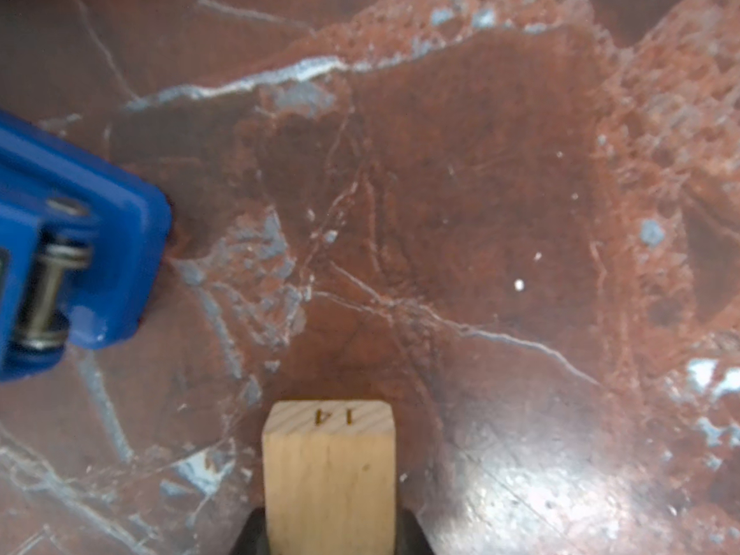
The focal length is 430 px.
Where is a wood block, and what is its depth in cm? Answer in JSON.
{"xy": [327, 441], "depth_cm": 7.9}
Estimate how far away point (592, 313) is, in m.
0.088
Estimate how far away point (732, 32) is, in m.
0.079
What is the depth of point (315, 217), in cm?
8.7
